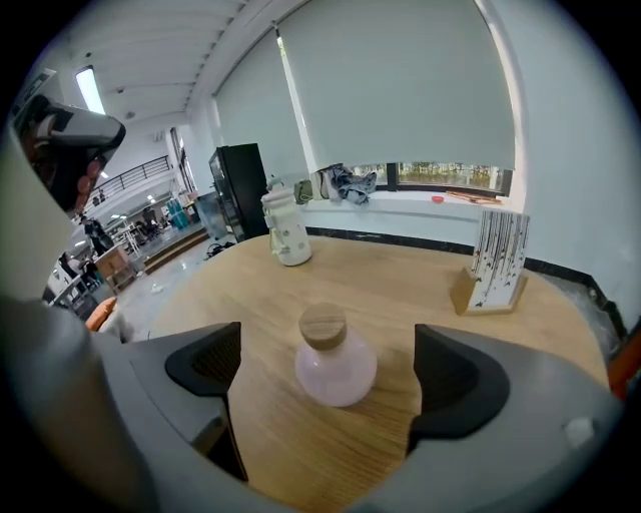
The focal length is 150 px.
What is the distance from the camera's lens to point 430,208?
837mm

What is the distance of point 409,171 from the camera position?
1.10m

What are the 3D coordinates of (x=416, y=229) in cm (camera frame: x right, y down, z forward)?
(68.0, -16.4, 97.3)

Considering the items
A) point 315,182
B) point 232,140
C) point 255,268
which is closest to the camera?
point 255,268

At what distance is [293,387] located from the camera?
12.8 cm

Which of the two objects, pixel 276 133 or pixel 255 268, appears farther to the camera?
pixel 276 133

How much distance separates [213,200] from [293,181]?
1.59 meters

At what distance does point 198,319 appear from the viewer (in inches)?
9.39

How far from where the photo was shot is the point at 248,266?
15.11 inches

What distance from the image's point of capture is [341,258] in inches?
12.97

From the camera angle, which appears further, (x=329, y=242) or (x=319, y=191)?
(x=319, y=191)

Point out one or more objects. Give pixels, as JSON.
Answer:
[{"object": "small container", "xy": [336, 362]}]

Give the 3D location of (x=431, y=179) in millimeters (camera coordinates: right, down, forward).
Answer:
(926, -617, 1034)

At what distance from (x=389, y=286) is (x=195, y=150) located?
4.44 meters

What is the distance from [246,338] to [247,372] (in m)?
0.05

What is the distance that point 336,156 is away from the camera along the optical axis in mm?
1267

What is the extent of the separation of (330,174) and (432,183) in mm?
844

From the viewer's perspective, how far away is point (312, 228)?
159.8cm
